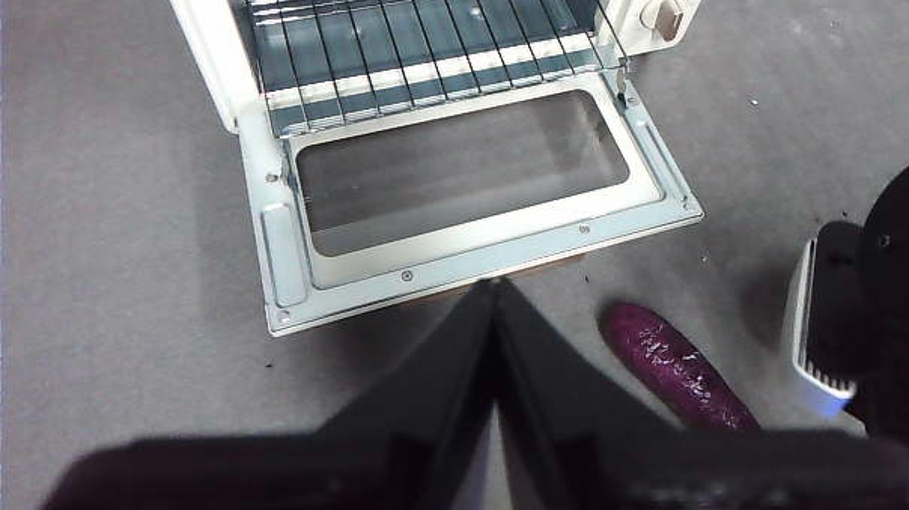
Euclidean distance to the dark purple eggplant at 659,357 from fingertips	348 mm.
